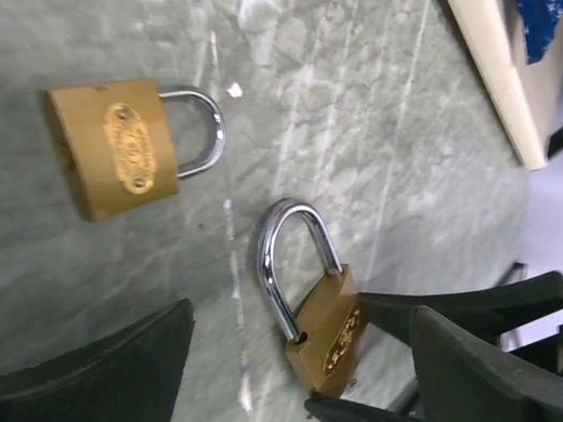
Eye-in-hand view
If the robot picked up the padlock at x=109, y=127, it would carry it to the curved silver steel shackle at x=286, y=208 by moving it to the right in the frame.
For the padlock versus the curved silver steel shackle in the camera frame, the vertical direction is up.
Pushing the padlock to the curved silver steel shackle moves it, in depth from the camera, farther
